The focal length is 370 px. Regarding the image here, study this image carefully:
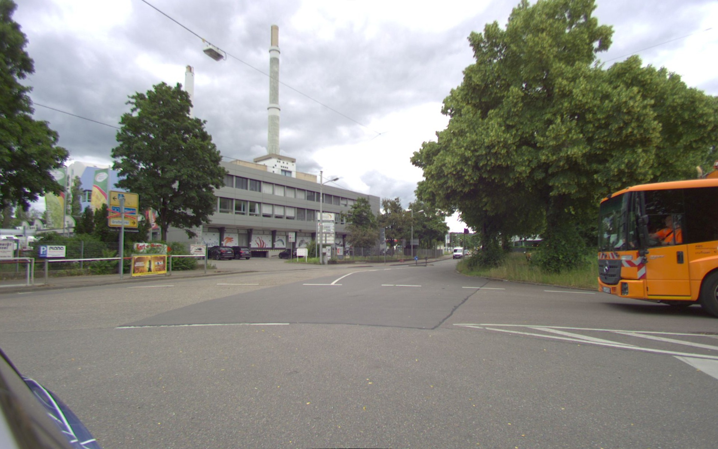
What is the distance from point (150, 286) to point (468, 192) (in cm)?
1354

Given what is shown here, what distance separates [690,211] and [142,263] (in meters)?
18.6

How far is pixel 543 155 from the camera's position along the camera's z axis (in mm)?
14824

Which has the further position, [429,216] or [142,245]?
[429,216]

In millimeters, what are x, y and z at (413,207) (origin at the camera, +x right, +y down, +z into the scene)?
(12655, -3291, 78640)

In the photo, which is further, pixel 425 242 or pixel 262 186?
pixel 425 242

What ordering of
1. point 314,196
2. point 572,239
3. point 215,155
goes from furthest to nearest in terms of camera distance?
point 314,196
point 215,155
point 572,239

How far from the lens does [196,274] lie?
20.7 metres

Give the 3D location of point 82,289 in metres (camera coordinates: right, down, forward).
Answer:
(-9.81, 2.31, 13.50)

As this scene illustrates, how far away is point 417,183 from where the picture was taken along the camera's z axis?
89.6 ft

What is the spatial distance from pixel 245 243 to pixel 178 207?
3348 centimetres

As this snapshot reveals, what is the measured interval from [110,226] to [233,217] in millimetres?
32076

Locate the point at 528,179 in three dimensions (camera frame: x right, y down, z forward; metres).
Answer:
(7.75, -1.87, 16.51)

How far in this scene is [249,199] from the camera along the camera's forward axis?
173 feet

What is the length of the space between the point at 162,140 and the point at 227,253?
72.8 ft

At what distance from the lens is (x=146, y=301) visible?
385 inches

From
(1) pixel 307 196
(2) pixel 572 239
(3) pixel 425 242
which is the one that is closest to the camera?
(2) pixel 572 239

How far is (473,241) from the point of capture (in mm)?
28409

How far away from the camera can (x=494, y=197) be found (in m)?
20.3

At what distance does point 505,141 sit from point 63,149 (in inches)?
769

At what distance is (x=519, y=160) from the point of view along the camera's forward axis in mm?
15910

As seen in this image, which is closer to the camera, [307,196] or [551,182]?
[551,182]

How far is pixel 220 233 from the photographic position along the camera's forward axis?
5169 cm
